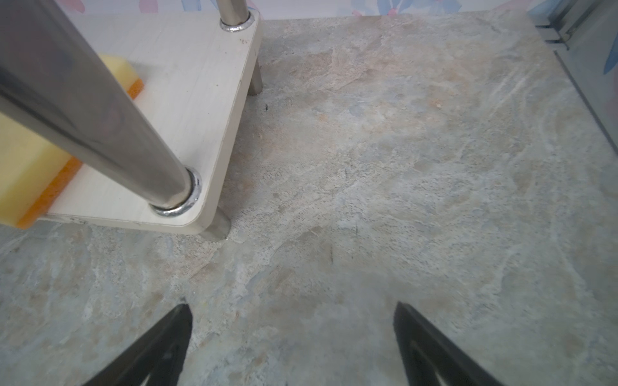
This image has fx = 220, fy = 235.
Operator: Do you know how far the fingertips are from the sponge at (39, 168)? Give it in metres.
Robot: 0.154
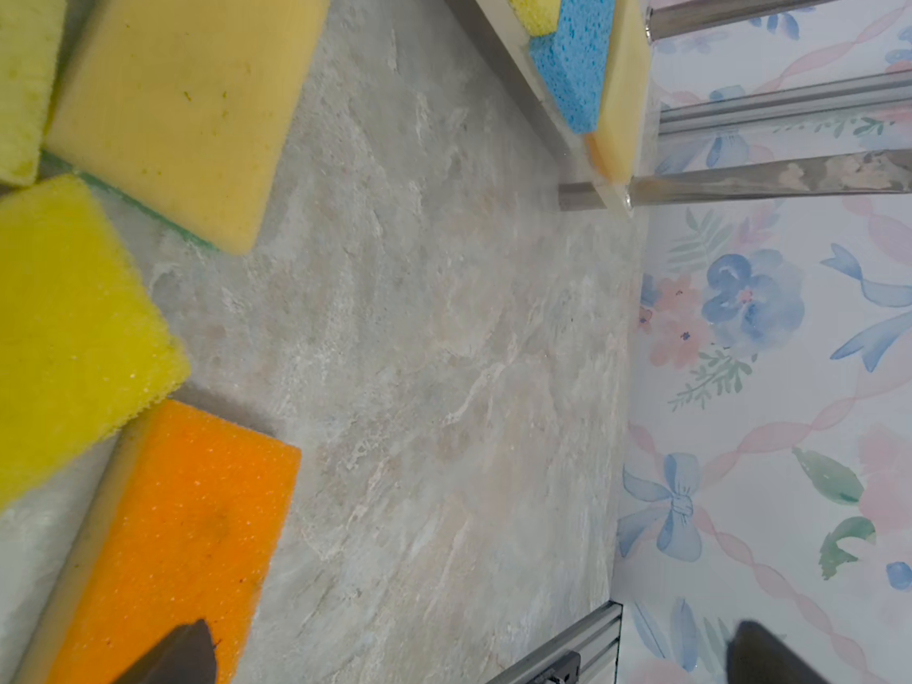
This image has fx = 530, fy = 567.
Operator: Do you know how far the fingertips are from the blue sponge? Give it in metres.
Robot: 0.309
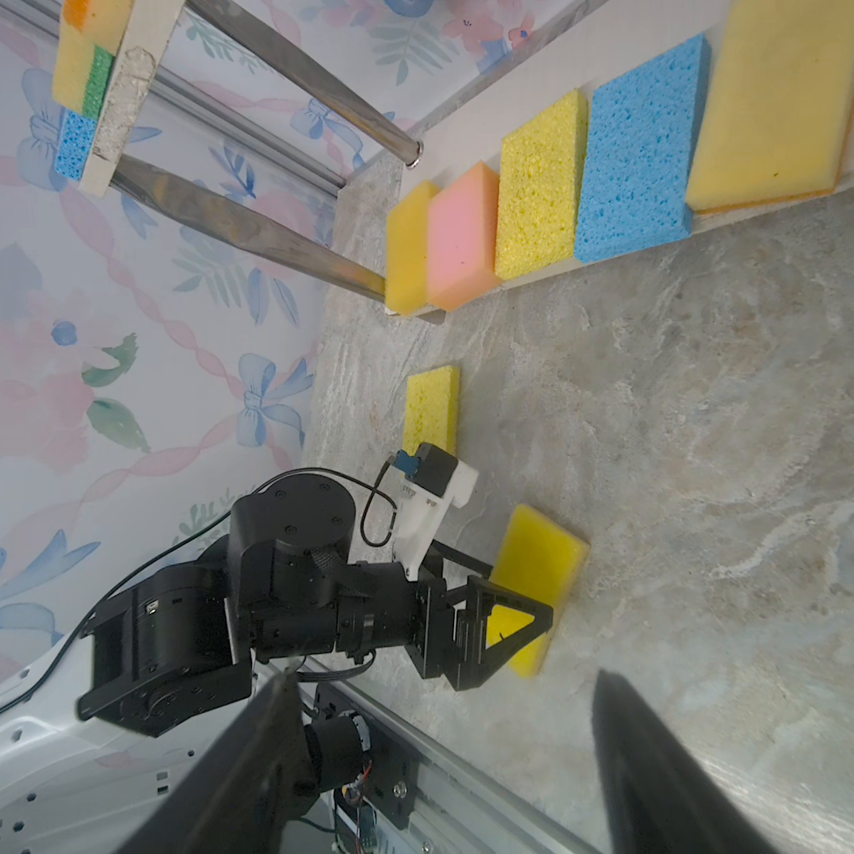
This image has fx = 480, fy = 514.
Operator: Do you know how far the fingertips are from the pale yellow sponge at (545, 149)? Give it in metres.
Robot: 0.393
